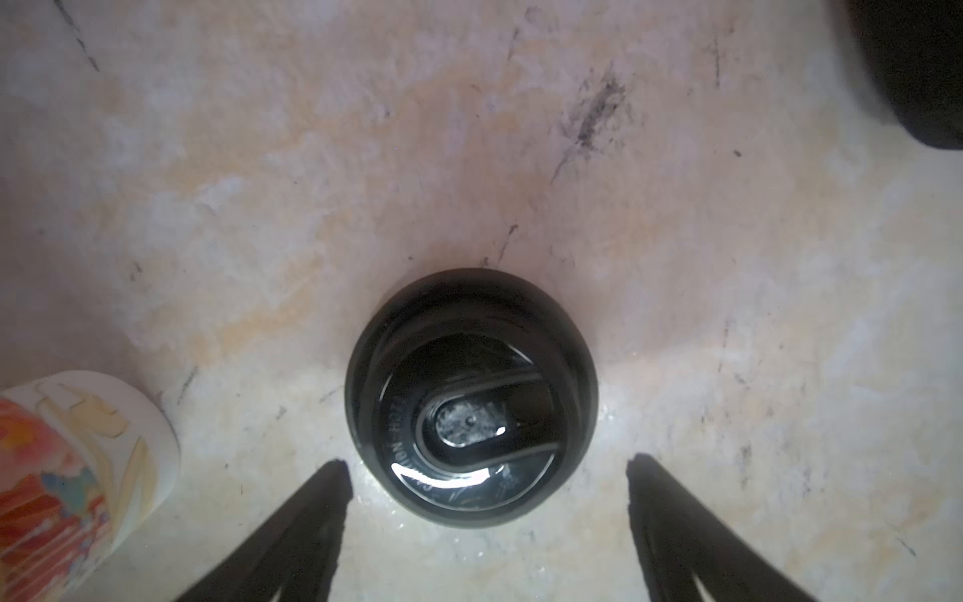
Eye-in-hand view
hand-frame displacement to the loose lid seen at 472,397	0.5 centimeters left, 1.5 centimeters up and 1.8 centimeters forward
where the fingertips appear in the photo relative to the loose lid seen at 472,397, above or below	below
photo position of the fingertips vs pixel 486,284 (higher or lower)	lower
